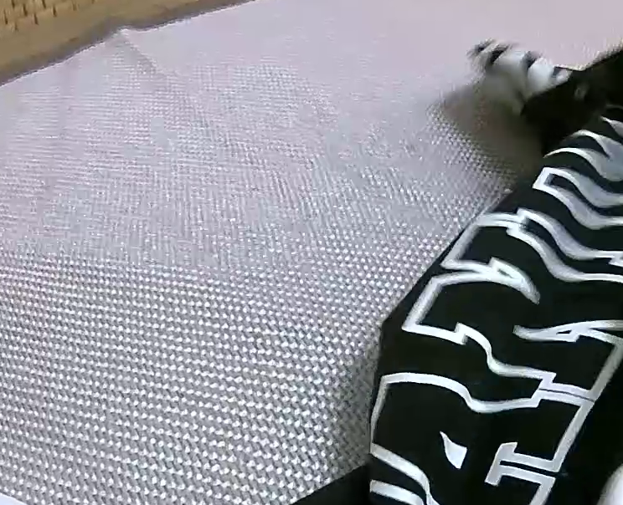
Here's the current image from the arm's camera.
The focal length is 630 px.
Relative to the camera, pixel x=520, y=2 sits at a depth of 45.5cm.
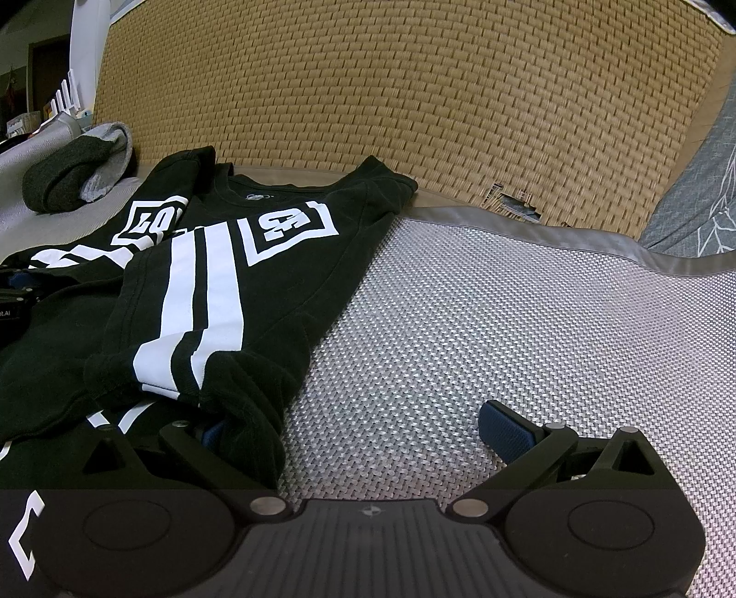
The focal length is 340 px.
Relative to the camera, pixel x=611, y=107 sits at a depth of 20.8cm.
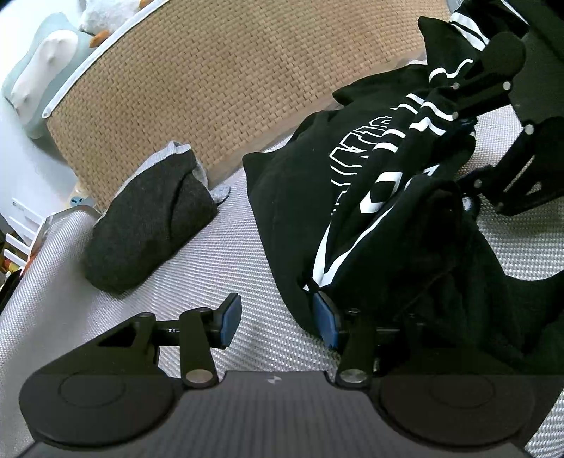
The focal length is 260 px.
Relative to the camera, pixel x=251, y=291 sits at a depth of 21.8cm.
